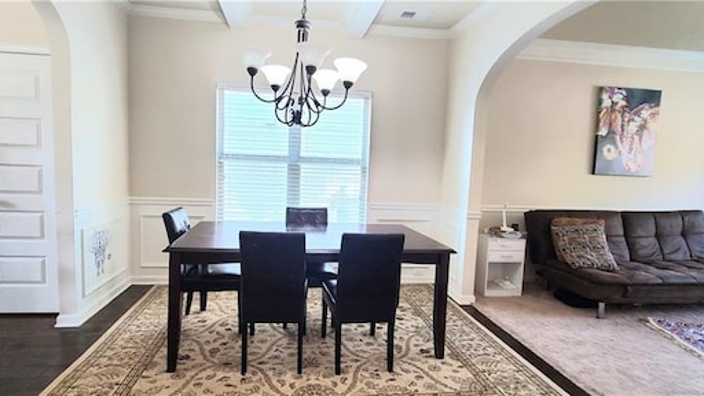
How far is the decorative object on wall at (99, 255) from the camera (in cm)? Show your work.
Opposite edges: (99, 230), (101, 275)
Actual span ≈ 38.2 cm
Span in pixels = √((101 - 99)² + (275 - 230)²) = 45 px
Focal length ≈ 390 px
Depth = focal length × actual span / span in pixels = 390 × 38.2 / 45 = 331.1 cm
